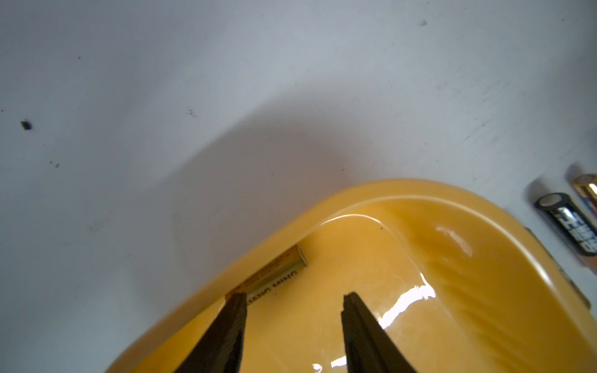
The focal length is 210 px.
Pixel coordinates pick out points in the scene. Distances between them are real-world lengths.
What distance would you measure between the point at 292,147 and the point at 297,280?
2.92 inches

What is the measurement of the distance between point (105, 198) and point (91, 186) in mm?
11

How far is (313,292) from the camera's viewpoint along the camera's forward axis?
12.4cm

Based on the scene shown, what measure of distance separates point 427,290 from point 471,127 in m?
0.093

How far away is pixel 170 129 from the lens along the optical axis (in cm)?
12.8

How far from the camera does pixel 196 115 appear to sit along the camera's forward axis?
0.127 meters

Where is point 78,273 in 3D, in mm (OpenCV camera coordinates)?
(-136, 53, 130)

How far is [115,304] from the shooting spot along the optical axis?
0.130 meters

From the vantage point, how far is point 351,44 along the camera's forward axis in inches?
4.90

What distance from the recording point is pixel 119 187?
0.129 m

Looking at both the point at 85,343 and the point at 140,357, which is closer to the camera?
the point at 140,357

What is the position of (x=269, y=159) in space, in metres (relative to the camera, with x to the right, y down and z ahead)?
(-0.016, -0.013, 0.126)

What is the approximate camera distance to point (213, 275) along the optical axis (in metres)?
0.128

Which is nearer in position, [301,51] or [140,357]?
[140,357]

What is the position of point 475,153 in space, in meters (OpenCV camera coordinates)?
(0.105, -0.017, 0.123)

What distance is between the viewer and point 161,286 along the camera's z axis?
0.129 m

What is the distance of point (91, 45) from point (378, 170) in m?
0.191

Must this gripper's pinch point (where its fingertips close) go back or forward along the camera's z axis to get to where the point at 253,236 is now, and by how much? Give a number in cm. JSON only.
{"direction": "forward", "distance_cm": 3.2}

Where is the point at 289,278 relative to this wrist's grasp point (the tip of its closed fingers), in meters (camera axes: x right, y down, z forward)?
(-0.004, -0.002, 0.018)

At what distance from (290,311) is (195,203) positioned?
0.274 ft

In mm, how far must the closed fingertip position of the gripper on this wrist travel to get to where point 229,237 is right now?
55

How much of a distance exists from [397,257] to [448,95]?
0.308 feet

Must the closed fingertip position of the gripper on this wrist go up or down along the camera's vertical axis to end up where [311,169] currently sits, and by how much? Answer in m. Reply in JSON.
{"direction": "up", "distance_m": 0.058}

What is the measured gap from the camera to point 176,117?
12.8 cm
